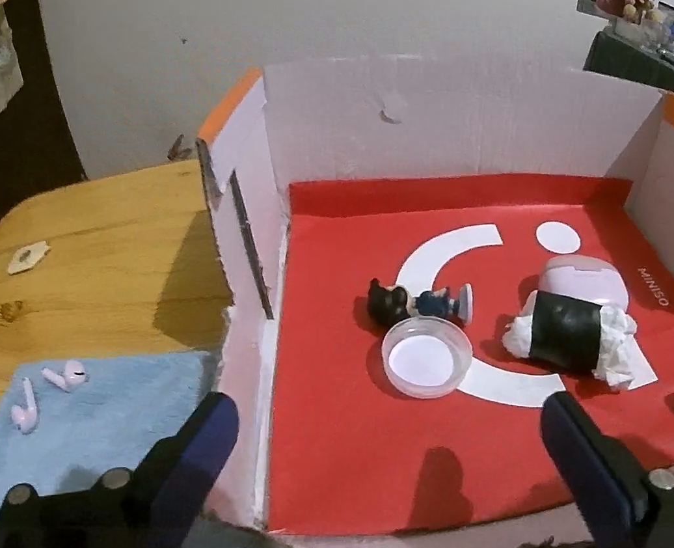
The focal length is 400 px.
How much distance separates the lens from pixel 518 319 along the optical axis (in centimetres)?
16.8

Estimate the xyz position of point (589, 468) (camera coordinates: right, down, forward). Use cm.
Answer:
(5.6, 4.5, 7.0)

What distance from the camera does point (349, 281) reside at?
22.7 centimetres

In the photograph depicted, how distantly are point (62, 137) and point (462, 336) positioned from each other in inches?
61.51

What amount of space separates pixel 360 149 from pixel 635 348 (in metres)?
0.201

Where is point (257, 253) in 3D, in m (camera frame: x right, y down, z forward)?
(-0.038, -0.010, 0.188)

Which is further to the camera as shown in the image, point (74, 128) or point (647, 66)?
point (74, 128)

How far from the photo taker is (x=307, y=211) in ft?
0.873

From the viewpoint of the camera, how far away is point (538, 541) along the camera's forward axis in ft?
0.285

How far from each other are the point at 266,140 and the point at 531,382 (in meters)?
0.196

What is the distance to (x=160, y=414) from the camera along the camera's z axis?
0.176m

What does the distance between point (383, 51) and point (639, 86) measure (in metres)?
1.028

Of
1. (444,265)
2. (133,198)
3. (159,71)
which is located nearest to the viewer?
(444,265)

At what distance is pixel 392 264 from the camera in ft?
0.767

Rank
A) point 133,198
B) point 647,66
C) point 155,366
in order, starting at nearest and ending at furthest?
point 155,366 → point 133,198 → point 647,66

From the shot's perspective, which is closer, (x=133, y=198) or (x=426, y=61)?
(x=426, y=61)

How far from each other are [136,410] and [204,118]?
1231 mm

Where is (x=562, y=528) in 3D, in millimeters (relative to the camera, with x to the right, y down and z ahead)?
(70, 83, 95)

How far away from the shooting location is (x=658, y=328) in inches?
6.84

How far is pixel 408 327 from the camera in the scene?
0.189 metres

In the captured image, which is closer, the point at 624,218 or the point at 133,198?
the point at 624,218

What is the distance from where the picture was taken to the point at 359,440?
0.156 m

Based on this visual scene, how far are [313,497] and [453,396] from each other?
7.6 centimetres
